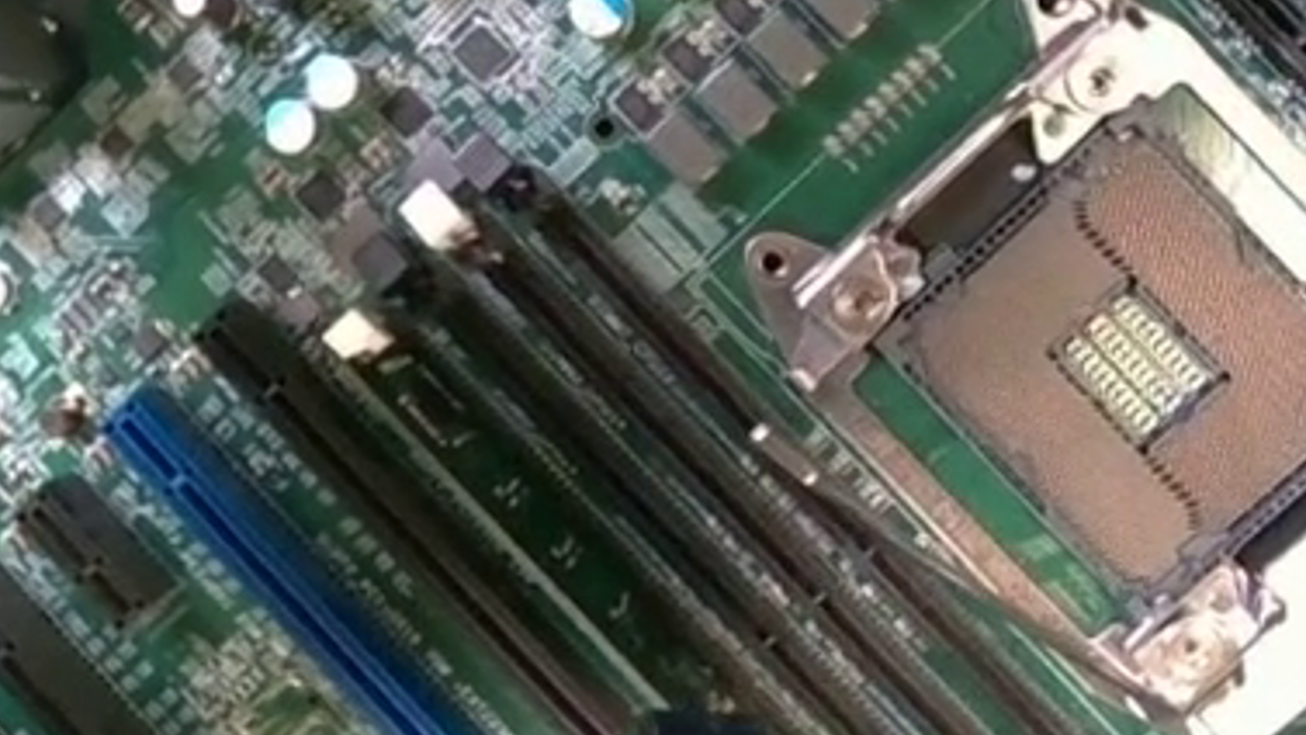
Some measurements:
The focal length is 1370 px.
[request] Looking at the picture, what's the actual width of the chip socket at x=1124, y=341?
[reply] 58 mm.
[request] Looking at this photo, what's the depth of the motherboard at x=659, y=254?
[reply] 209 mm.
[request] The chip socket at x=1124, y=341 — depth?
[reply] 202 mm.
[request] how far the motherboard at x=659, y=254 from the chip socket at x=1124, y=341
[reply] 70 mm.
